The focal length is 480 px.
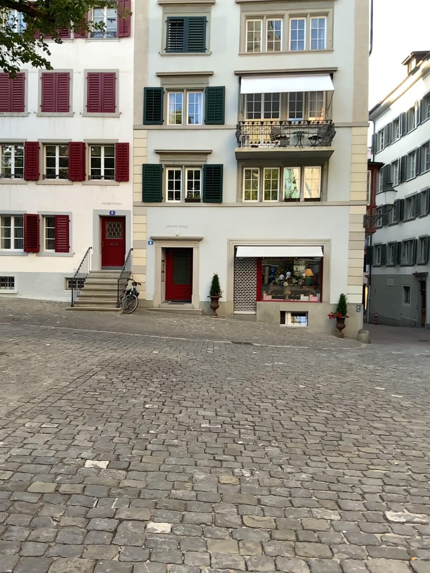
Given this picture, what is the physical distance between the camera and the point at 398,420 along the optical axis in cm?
473

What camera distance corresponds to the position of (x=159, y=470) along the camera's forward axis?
3168 millimetres

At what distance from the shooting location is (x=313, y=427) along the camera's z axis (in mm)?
4348

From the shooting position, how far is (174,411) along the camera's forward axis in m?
4.50

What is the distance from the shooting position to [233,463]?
336 cm

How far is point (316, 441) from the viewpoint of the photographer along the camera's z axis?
398 centimetres

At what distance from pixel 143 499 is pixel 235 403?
2.29m

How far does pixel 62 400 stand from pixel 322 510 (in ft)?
8.88

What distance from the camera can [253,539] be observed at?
237 centimetres

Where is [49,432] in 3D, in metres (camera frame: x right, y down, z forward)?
(-1.29, 1.18, 3.72)

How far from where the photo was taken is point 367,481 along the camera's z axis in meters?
3.21

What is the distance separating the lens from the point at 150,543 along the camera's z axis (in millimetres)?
2289

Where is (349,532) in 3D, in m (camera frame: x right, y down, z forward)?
(0.72, 1.34, 2.53)

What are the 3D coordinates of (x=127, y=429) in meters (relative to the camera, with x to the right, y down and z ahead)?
(-0.71, 1.23, 3.91)
